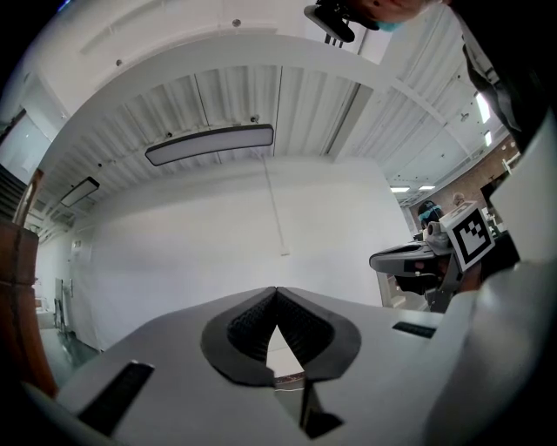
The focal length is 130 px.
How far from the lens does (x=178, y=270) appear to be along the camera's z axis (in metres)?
1.08

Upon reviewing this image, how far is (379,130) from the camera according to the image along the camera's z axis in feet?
4.53

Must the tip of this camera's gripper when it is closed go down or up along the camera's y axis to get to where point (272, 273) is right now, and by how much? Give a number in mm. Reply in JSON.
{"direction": "down", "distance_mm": 409}

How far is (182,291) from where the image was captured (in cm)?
102.0

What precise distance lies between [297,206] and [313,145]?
0.93m

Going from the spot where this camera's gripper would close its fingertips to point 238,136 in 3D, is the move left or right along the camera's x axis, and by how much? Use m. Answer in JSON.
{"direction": "left", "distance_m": 0.312}

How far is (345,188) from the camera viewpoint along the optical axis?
156.5 centimetres

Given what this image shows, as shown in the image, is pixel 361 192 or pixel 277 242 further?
pixel 361 192

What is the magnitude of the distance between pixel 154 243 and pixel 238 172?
1288mm

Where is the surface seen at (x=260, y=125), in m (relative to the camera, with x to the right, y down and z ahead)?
(-0.127, -0.795, 0.923)

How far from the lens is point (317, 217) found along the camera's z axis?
1.38 meters

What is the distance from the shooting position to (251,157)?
160.0cm

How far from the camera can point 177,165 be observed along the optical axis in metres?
1.35

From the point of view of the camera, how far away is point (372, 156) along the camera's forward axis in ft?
6.27

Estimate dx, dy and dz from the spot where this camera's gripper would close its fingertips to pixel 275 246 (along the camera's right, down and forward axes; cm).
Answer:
(-1.6, 17.2, 113.1)

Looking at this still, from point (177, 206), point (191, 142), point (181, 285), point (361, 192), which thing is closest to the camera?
point (191, 142)

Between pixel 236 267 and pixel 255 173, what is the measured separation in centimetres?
108.3

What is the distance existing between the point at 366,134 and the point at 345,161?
1.698 feet

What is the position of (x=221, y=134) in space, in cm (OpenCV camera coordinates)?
(-43.2, -70.3, 87.8)

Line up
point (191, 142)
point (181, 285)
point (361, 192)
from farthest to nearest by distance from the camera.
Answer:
point (361, 192), point (181, 285), point (191, 142)

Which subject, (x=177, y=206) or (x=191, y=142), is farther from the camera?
(x=177, y=206)

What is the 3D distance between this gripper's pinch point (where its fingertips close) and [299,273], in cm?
116.1

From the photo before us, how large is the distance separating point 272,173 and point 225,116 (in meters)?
0.81

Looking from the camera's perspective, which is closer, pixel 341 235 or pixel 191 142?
pixel 191 142

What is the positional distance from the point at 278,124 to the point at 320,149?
74.8 cm

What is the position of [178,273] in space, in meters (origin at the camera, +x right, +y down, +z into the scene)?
(-0.956, 0.497, 1.071)

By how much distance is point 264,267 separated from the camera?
3.827 feet
